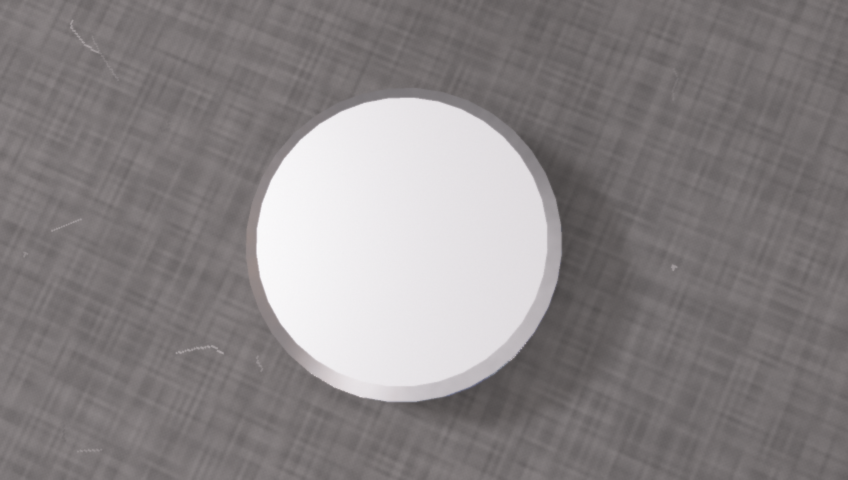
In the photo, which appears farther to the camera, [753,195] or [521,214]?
[753,195]

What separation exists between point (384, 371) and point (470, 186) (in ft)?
0.175

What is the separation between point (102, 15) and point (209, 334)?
0.108 metres

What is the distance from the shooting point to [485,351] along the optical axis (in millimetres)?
254

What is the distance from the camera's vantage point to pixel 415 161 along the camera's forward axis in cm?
26.2

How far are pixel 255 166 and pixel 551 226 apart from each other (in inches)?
3.83

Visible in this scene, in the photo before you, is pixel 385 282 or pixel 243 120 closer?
pixel 385 282

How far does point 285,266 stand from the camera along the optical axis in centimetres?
26.1

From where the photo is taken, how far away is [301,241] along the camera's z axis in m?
0.261

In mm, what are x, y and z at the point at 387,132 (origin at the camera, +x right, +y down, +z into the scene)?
(-10, -29, 264)

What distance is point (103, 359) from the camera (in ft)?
0.971

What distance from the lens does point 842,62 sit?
0.294 metres

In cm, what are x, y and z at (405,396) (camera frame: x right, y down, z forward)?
(-0.5, 4.1, 25.6)

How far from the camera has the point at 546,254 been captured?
25.6cm

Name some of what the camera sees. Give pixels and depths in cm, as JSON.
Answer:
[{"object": "can", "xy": [403, 245], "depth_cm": 25.9}]

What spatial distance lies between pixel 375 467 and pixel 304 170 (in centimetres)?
8.9

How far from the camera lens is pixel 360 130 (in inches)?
10.41

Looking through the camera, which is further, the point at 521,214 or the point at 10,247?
the point at 10,247
